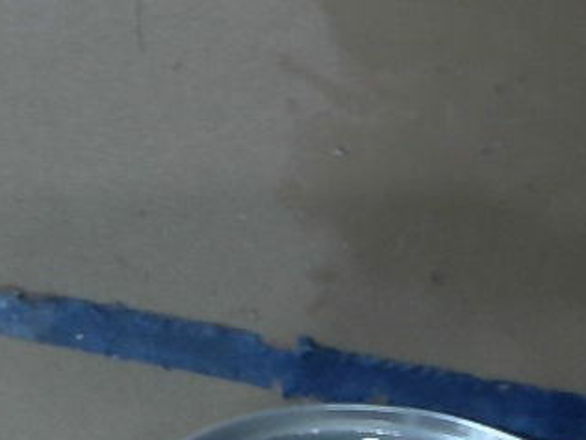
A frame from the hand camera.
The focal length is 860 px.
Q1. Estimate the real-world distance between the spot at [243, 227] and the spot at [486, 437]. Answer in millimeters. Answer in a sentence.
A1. My estimate is 53 mm.

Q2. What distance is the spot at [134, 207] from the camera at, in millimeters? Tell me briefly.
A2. 154 mm or so.

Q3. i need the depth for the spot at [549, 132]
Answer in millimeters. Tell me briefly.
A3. Maybe 133 mm.

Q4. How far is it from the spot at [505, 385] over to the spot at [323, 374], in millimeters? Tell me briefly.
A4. About 31 mm, straight-line.

